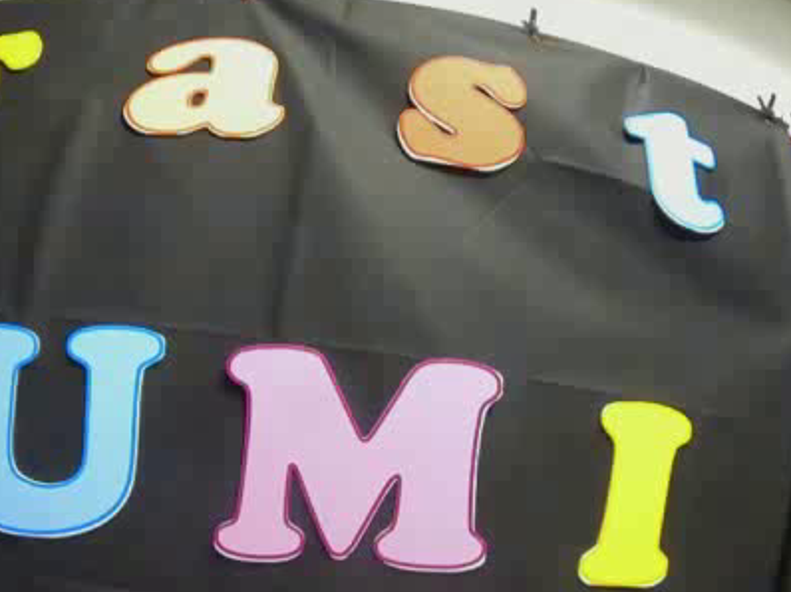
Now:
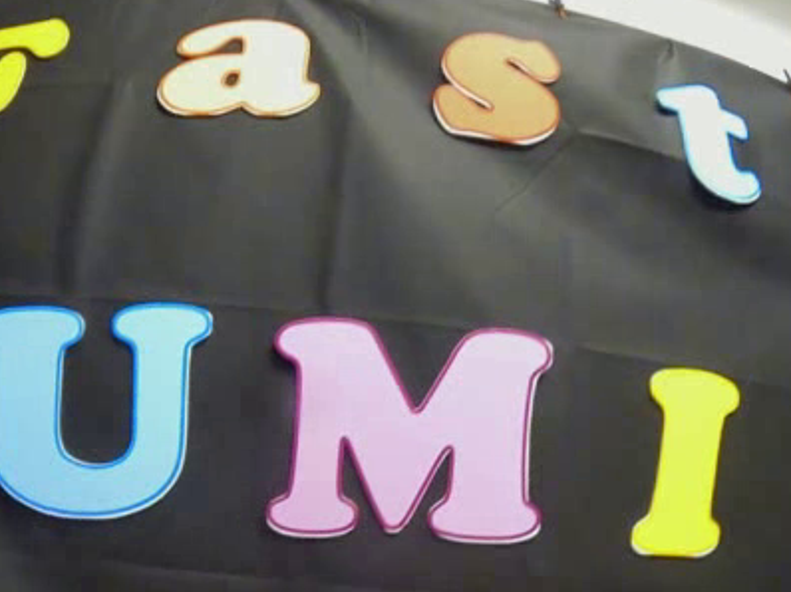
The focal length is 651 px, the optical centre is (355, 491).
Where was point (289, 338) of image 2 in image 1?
[240, 364]
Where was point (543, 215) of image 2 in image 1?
[500, 243]
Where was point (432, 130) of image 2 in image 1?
[394, 154]
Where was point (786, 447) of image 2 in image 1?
[738, 480]
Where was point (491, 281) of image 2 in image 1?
[446, 309]
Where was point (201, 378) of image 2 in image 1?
[153, 400]
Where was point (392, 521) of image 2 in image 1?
[338, 548]
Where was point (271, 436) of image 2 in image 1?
[220, 460]
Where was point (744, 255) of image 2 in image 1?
[704, 286]
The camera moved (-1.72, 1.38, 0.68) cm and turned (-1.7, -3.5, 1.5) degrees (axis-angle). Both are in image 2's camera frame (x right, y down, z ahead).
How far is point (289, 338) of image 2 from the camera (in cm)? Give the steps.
In image 1: (240, 364)
Lens distortion: too large to triangulate
Depth by eye ≈ 76.5 cm
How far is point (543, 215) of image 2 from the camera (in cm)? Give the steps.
In image 1: (500, 243)
Lens distortion: too large to triangulate
Depth by eye ≈ 79.4 cm
